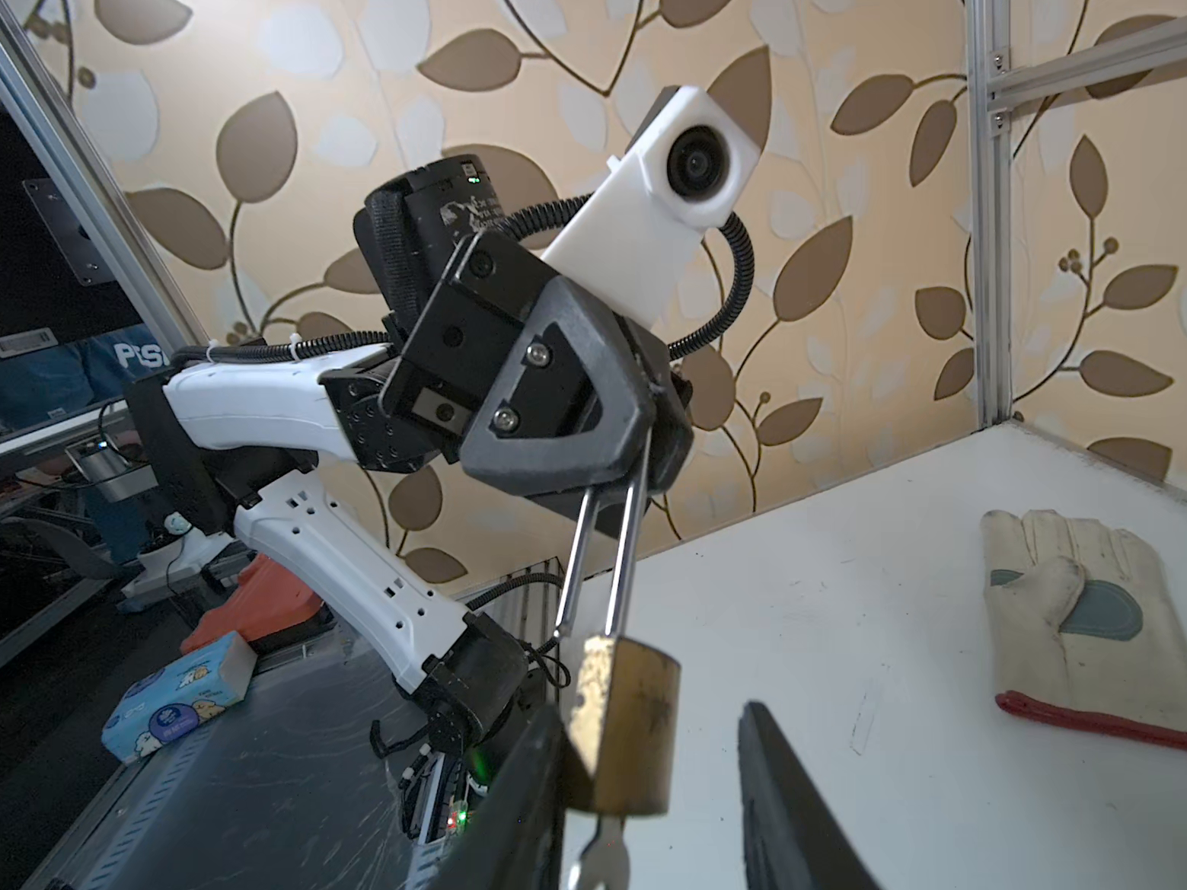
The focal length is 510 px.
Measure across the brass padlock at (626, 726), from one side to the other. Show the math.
Actual size ≈ 2.1 cm
Edge pixels: (569, 721), (675, 732)
Size in pixels = √((675 - 569)² + (732 - 721)²) = 107 px
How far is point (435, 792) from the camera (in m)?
0.48
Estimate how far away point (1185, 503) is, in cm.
54.3
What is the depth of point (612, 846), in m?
0.09
